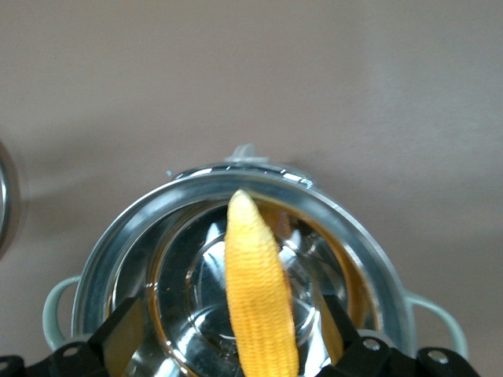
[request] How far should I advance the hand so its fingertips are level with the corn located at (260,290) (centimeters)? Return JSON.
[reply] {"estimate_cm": 4.5}
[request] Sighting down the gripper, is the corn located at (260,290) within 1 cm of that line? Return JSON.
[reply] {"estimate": false}
